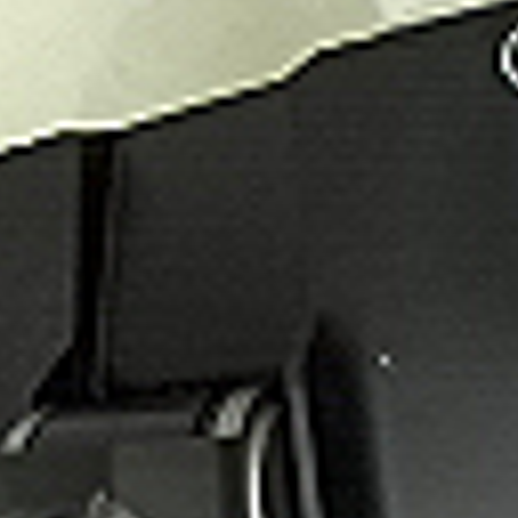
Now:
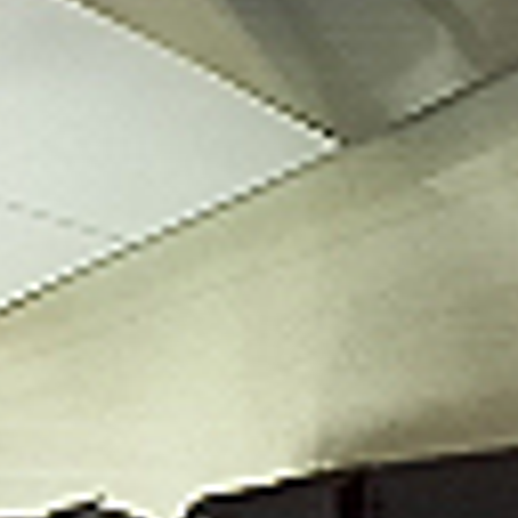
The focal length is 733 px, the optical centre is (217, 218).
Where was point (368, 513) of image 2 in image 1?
[116, 175]
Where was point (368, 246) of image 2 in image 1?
out of view
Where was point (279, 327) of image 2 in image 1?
[36, 40]
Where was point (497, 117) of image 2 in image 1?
out of view
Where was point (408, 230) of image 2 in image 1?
out of view
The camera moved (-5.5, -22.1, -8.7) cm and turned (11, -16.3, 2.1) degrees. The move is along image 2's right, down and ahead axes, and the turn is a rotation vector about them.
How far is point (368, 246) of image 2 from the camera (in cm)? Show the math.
Match in image 1: out of view, so can't triangulate
Estimated depth: about 109.8 cm
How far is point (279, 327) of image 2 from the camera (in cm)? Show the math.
Match in image 1: (36, 40)
Lens distortion: small
Without the rotation = (36, 40) rotated by (-11, 16.3, -2.1) degrees = (247, 190)
Shift in y = 190 - 327 = -137 px
Pixels from centre = 190 - 218 = -28 px
Depth = (focal length * move down - pixels from centre * move ahead) / shift = (733 * (-22.1) - (-28) * (-8.7)) / (-137) = (-16199.3 - 243.6) / (-137) = -16442.9 / (-137) = 120.0 cm
